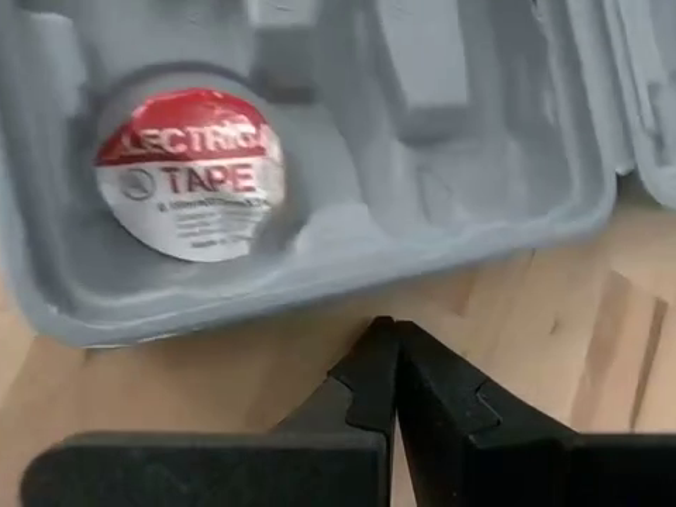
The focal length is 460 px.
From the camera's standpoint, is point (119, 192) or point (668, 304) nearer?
point (119, 192)

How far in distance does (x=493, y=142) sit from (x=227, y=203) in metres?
0.07

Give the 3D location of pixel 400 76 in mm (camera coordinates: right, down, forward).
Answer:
(14, -40, 103)

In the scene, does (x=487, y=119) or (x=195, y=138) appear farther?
(x=487, y=119)

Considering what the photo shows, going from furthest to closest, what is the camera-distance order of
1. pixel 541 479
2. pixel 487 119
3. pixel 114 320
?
pixel 487 119 > pixel 114 320 > pixel 541 479

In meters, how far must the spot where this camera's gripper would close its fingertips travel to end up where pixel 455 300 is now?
0.02

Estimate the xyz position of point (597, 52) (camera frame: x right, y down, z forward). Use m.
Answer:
(0.066, -0.051, 0.113)

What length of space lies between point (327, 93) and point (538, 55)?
5.6 centimetres

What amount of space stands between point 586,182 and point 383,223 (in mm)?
53

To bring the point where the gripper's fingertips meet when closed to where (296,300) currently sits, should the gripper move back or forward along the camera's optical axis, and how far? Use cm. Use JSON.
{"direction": "back", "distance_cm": 2.2}

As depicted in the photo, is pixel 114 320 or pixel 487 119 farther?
pixel 487 119

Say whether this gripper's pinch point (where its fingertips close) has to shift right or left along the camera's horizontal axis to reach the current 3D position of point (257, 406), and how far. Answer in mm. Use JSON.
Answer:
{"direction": "left", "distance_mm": 30}

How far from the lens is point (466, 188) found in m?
0.11

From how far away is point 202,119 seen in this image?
3.41 inches

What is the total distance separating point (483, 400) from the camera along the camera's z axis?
65mm

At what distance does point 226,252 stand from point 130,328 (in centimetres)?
2.1

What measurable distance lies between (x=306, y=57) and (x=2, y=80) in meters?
0.06

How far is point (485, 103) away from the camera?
0.11 meters

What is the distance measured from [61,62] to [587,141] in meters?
0.12

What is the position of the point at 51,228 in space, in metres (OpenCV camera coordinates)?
(-0.048, -0.004, 0.078)

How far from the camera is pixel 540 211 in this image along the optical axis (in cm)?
11.1

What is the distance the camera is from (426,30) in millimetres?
106

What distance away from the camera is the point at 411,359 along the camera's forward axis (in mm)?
81

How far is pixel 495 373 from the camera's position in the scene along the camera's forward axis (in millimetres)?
118

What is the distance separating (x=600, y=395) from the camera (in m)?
0.13

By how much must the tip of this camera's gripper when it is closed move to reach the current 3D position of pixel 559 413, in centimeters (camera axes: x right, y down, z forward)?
(4.9, 2.4, 1.5)

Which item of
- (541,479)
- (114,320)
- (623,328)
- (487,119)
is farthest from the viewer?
(623,328)
